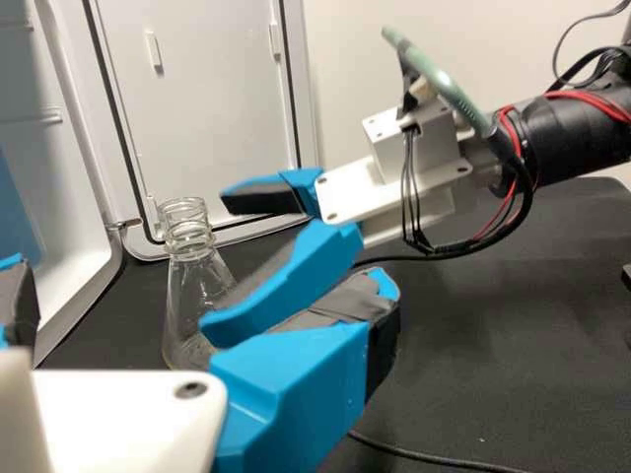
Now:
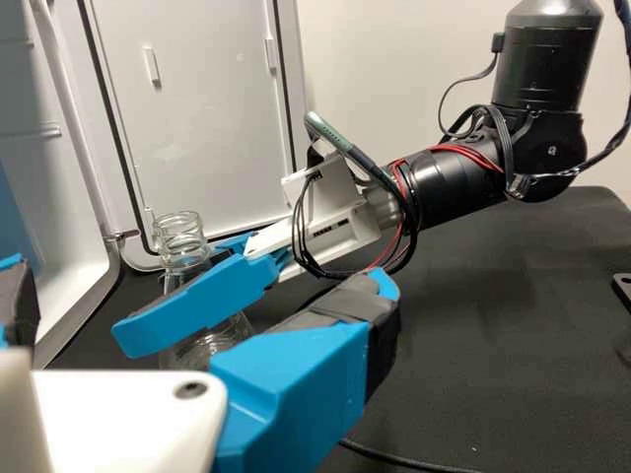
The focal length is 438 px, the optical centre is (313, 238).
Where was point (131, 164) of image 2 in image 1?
[133, 152]
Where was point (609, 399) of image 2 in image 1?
[620, 391]
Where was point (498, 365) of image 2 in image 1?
[506, 356]
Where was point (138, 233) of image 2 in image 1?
[140, 221]
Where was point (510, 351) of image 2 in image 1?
[518, 342]
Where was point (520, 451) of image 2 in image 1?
[530, 443]
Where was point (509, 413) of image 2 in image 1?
[518, 404]
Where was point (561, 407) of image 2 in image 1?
[571, 399]
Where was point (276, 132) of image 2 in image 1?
[280, 120]
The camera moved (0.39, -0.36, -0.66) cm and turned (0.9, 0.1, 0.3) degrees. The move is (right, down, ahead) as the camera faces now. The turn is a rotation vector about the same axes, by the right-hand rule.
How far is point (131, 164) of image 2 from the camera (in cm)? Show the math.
Match in image 1: (133, 152)
Lens distortion: small
Corrected for the turn = (133, 152) rotated by (-0.9, -0.1, -0.3) degrees = (132, 160)
Disparity in y = 160 - 164 = -4 px, too small to triangulate
Estimated depth ≈ 49.3 cm
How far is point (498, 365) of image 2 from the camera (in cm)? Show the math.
Match in image 1: (506, 356)
Lens distortion: small
Corrected for the turn = (506, 356) rotated by (-0.9, -0.1, -0.3) degrees = (507, 362)
Disparity in x = 507 - 498 = 9 px, too small to triangulate
Estimated depth ≈ 33.6 cm
